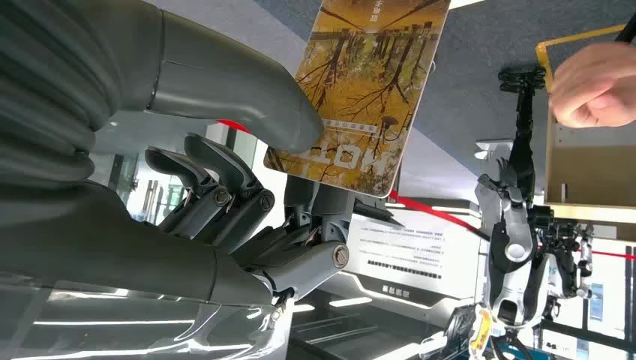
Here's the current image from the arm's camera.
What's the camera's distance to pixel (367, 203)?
50.7in.
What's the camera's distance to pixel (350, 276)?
306.1in.
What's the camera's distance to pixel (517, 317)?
58.3in.
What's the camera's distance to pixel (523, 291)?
58.9in.
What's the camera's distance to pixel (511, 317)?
58.6in.
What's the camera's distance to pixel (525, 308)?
59.8in.
